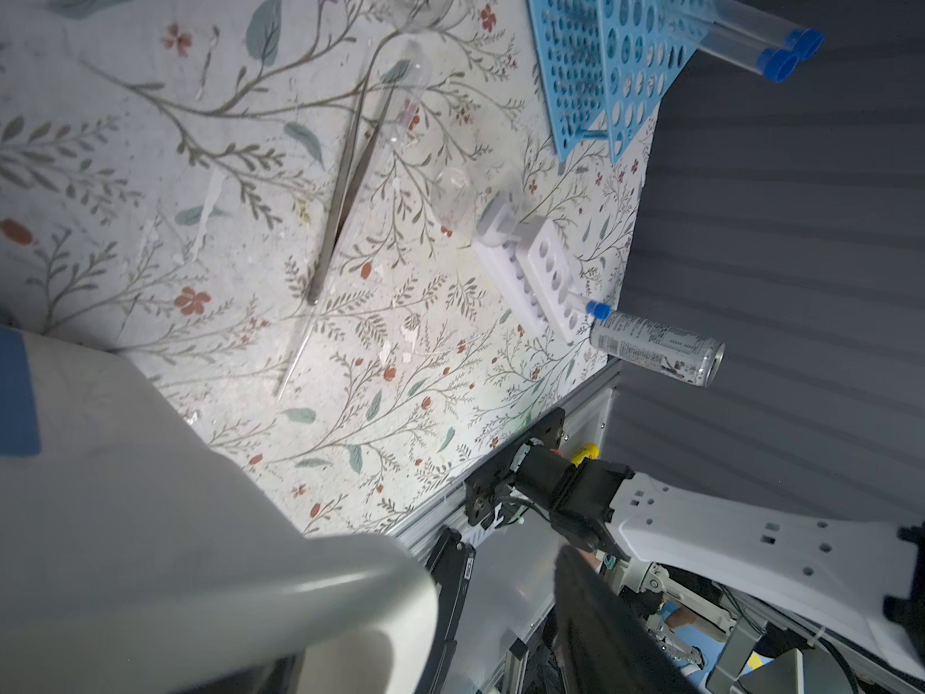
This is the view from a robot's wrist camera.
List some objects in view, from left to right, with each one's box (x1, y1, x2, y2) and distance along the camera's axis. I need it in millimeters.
metal tweezers: [306, 85, 395, 305]; 227 mm
blue test tube rack: [529, 0, 812, 164]; 275 mm
clear tube with blue cap: [565, 292, 613, 321]; 329 mm
clear tube with blue cap: [667, 16, 799, 83]; 253 mm

